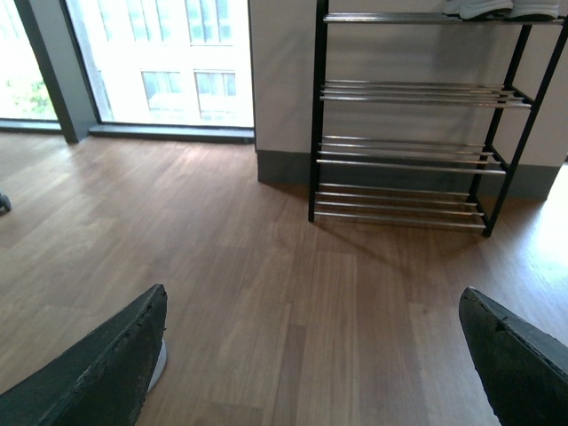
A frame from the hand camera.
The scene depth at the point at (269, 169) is 124.6 cm.
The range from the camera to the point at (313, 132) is 90.7 cm.
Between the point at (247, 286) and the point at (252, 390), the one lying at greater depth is the point at (247, 286).
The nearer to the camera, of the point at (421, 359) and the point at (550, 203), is the point at (421, 359).
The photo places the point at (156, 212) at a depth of 108.6 cm.
